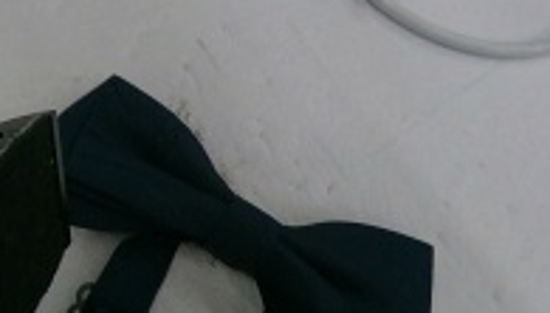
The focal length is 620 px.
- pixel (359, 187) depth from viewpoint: 20.0 cm.
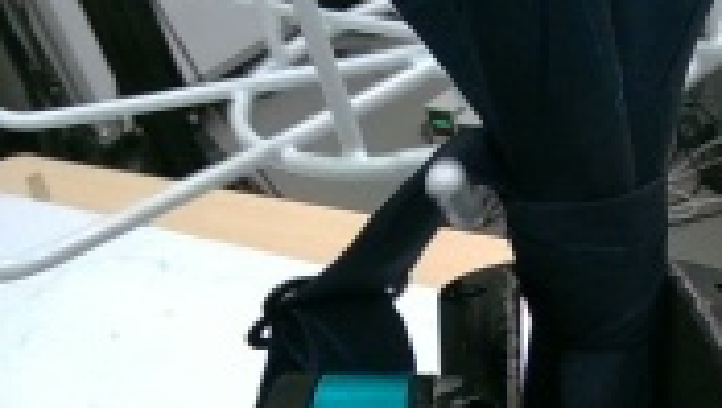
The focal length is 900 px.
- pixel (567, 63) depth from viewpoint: 7.8 cm.
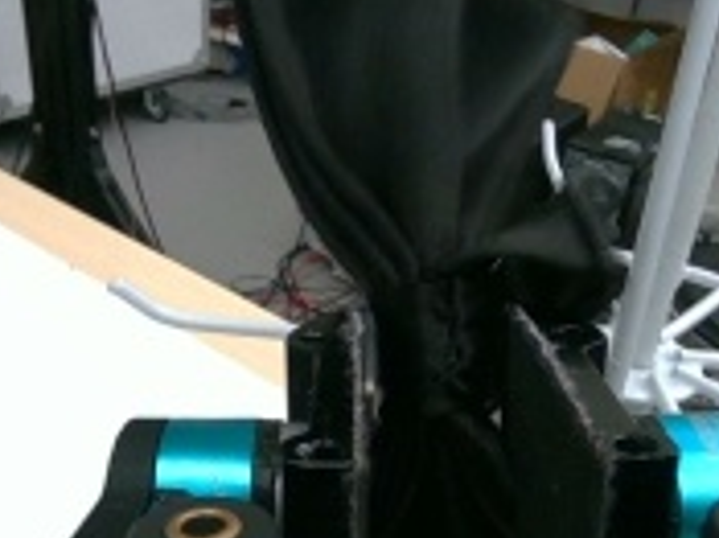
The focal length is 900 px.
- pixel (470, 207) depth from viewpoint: 10.7 cm.
